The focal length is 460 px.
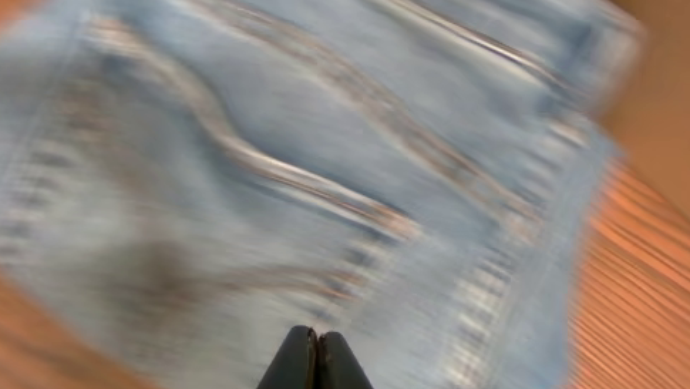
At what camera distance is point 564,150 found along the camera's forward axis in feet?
0.881

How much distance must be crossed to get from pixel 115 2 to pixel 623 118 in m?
0.273

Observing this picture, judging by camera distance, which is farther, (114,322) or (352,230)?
(352,230)

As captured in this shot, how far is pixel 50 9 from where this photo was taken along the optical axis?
0.675 feet

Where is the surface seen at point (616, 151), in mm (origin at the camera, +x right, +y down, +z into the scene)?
(157, -25, 275)

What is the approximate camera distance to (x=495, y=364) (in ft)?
0.785

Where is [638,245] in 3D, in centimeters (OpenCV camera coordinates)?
(16.7, 2.9, 27.3)

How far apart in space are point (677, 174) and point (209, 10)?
0.864 ft

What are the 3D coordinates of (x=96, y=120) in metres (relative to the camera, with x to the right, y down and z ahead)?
(-0.114, -0.034, 0.204)

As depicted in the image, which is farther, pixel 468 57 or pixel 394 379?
pixel 468 57

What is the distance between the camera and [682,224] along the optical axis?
28.1 cm

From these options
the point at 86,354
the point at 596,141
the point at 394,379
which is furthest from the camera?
the point at 596,141

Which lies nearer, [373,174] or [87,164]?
[87,164]

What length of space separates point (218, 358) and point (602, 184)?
229 millimetres

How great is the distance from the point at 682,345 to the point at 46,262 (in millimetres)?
333

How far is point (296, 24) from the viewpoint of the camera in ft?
0.777

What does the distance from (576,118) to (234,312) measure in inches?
8.59

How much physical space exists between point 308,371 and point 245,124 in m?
0.167

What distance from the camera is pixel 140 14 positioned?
0.217 metres

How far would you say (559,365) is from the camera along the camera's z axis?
9.80 inches

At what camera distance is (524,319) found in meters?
0.247

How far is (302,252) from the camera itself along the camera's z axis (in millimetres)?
221

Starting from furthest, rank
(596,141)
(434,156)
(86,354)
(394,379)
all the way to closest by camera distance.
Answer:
(596,141) > (434,156) > (394,379) > (86,354)
